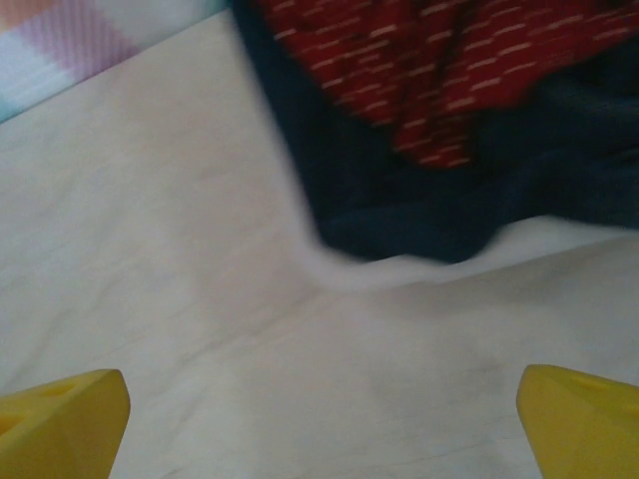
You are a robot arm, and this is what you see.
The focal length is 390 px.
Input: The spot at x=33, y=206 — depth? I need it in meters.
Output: About 0.423 m from the camera.
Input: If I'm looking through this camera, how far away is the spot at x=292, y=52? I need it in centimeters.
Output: I'd estimate 23.2 cm.
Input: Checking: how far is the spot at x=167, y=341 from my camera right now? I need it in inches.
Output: Its depth is about 13.0 in.
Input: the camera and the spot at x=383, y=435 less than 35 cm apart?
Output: Yes
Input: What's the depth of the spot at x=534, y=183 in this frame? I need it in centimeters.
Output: 14.7 cm or so.
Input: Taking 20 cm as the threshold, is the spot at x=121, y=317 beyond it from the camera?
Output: Yes
